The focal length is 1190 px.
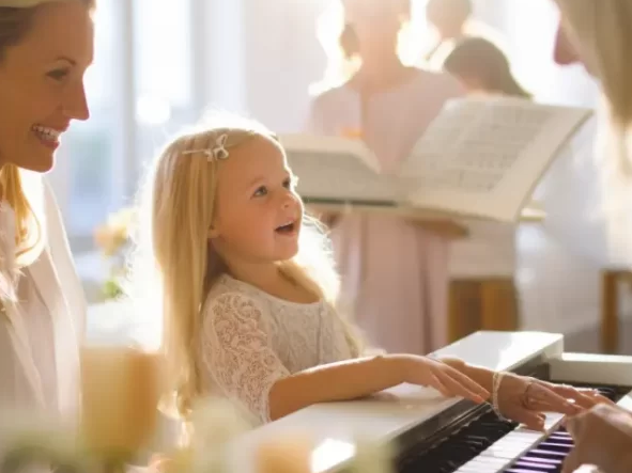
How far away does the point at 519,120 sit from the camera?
2.92 m

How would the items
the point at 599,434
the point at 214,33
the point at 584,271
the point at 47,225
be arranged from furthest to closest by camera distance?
the point at 584,271
the point at 214,33
the point at 47,225
the point at 599,434

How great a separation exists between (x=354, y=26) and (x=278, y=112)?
6.96 feet

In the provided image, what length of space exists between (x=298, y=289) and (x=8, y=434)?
1.54 m

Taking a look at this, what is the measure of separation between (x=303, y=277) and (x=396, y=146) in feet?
3.56

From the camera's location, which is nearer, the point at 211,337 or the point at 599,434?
the point at 599,434

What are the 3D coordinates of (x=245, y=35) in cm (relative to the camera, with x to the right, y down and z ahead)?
(-31, -88, 519)

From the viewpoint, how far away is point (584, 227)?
19.6 ft

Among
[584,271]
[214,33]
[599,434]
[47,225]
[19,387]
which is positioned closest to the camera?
[599,434]

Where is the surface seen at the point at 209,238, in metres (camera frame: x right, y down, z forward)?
(-0.19, 0.00, 2.11)

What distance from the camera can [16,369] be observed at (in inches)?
64.3

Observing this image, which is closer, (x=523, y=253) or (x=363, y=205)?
(x=363, y=205)

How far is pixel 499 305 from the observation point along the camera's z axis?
3.96 meters

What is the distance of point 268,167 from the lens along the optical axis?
2104 millimetres

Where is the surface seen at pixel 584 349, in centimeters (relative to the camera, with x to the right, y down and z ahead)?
(135, 57, 607)

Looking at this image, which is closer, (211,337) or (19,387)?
(19,387)

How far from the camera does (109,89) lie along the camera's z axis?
482cm

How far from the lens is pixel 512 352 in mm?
1937

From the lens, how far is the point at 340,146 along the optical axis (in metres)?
2.85

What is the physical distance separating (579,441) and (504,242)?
105 inches

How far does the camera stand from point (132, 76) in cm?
483

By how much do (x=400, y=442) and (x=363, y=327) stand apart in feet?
6.27

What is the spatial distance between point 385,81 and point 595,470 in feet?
6.45
